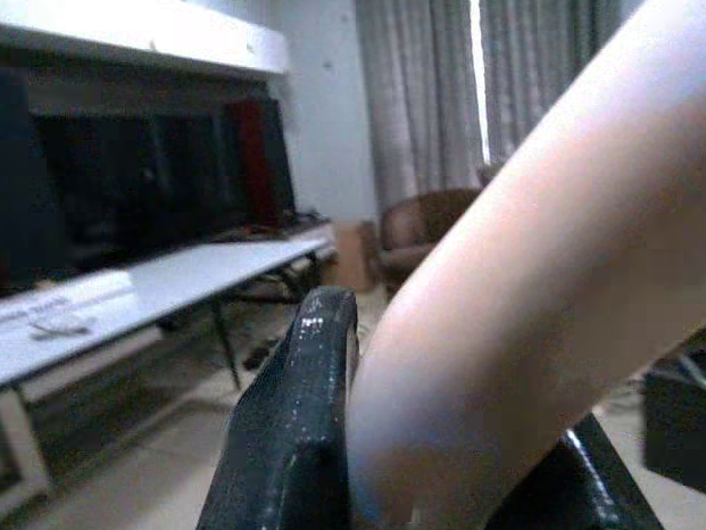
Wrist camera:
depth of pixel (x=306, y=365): 2.6 inches
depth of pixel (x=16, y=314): 39.9 inches
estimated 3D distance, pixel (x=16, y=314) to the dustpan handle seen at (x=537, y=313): 48.3 inches
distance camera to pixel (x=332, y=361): 2.6 inches
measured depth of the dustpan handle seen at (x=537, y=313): 2.2 inches
